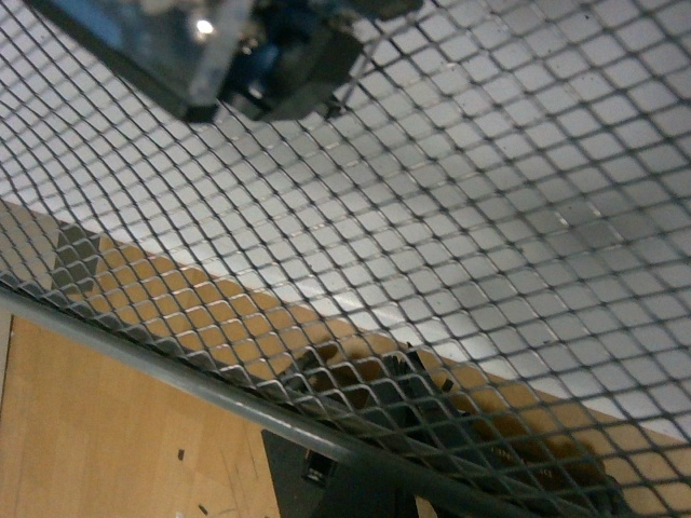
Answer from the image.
In terms of depth, which comes first from the camera: the spot at pixel (507,75) or the spot at pixel (395,407)? spot at pixel (395,407)
In this photo, does the spot at pixel (61,21) lie less than 4 centimetres from the point the shot was taken from? (Y/N) N
What distance separates the spot at pixel (481,161) from the spot at pixel (507,75)? (in cm) 2.6
